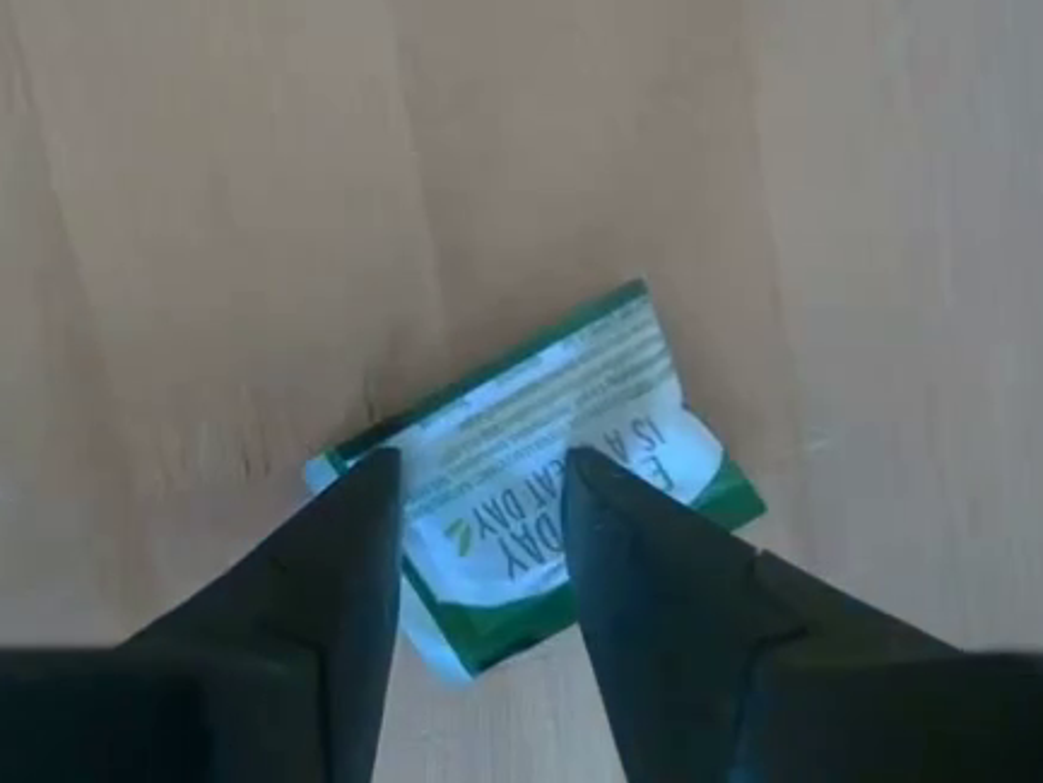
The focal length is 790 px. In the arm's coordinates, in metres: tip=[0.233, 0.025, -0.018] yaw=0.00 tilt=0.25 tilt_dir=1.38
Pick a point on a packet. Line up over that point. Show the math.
Packet: at (555, 415)
Spot straight below the gripper: (499, 486)
Gap right in the image: about 0.007 m
Gap up in the image: about 0.011 m
Image right, in the arm's axes = (cos(yaw), sin(yaw)) = (cos(0.00), sin(0.00)) = (1.000, 0.000)
Image up, in the arm's axes = (-sin(yaw), cos(yaw)) = (0.000, 1.000)
Move = gap right * image right + gap up * image up = 0.007 * (1.000, 0.000) + 0.011 * (0.000, 1.000) = (0.007, 0.011) m
Goal = tip + move = (0.233, 0.025) + (0.007, 0.011) = (0.240, 0.036) m
Length of the move = sqrt(0.007^2 + 0.011^2) = 0.013 m
Lined up before moving (within 0.02 m)? 0.013 < 0.02, so yes
